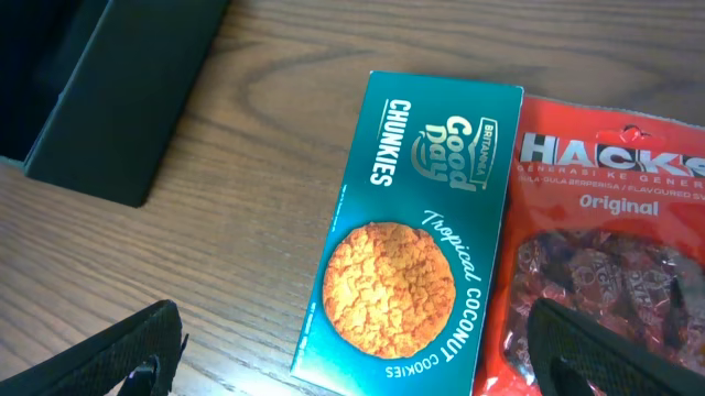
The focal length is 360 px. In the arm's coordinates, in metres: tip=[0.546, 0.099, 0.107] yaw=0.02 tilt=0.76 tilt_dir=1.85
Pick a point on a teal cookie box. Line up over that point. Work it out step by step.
Teal cookie box: pixel (426, 171)
Going straight down, the gripper lands at: (385, 318)
Offset right in the image ≈ 0.021 m
Offset up in the image ≈ 0.069 m
Image right, in the arm's axes = (cos(yaw), sin(yaw)) = (cos(0.02), sin(0.02)) = (1.000, 0.020)
Image up, in the arm's axes = (-sin(yaw), cos(yaw)) = (-0.020, 1.000)
Move = offset right × image right + offset up × image up = 0.021 × (1.000, 0.020) + 0.069 × (-0.020, 1.000) = (0.020, 0.069) m
Target = tip + move = (0.546, 0.099) + (0.020, 0.069) = (0.566, 0.168) m
Length of the move = √(0.020² + 0.069²) = 0.072 m
Lined up already (within 0.02 m)? 0.072 ≥ 0.02, so no
